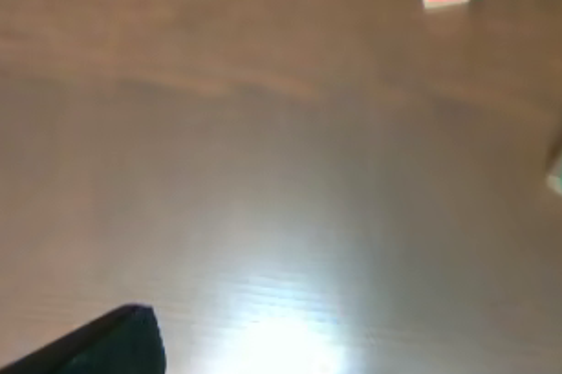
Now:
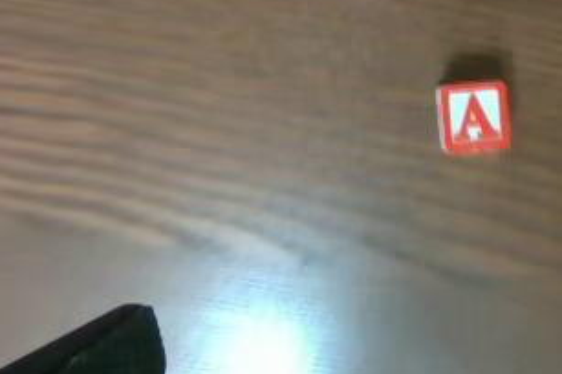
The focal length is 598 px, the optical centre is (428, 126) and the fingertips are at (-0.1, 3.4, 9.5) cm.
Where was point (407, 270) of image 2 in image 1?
[407, 98]
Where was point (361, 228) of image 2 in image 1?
[370, 68]
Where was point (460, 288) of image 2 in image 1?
[447, 109]
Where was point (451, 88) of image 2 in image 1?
out of view
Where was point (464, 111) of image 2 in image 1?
out of view
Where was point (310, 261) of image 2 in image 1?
[335, 96]
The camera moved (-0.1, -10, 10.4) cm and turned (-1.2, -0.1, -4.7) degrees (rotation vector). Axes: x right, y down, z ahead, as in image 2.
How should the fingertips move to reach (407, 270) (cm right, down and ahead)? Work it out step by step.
Same point in image 1: (407, 98)
Lens distortion: small
With the camera's turn undone = (407, 98) rotated by (1.2, 0.1, 4.7) degrees = (411, 84)
Parallax in y = 84 - 270 = -186 px
Pixels from centre = 84 - 126 = -42 px
Depth = (focal length * move down - pixels from centre * move ahead) / parallax = (598 * (-10) - (-42) * 10.4) / (-186) = (-5980 - (-436.8)) / (-186) = -5543.2 / (-186) = 29.8 cm
Right of the camera = (x - centre x) * depth / focal length = (407 - 428) * 29.8 / 598 = -1.0 cm
Down from the camera = (y - centre y) * depth / focal length = (270 - 126) * 29.8 / 598 = 7.2 cm
Offset = (right, down, depth) - fingertips = (-1.0, 7.2, 29.8) - (-0.1, 3.4, 9.5) = (-0.9, 3.8, 20.3) cm
Between the fingers? no
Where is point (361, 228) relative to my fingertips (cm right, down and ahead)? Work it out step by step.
Same point in image 1: (370, 68)
Lens distortion: small
With the camera's turn undone = (370, 68) rotated by (1.2, 0.1, 4.7) degrees = (376, 51)
Parallax in y = 51 - 228 = -177 px
Pixels from centre = 51 - 126 = -75 px
Depth = (focal length * move down - pixels from centre * move ahead) / parallax = (598 * (-10) - (-75) * 10.4) / (-177) = (-5980 - (-780)) / (-177) = -5200 / (-177) = 29.4 cm
Right of the camera = (x - centre x) * depth / focal length = (361 - 428) * 29.4 / 598 = -3.3 cm
Down from the camera = (y - centre y) * depth / focal length = (228 - 126) * 29.4 / 598 = 5.0 cm
Offset = (right, down, depth) - fingertips = (-3.3, 5.0, 29.4) - (-0.1, 3.4, 9.5) = (-3.2, 1.6, 19.9) cm
Between the fingers? no
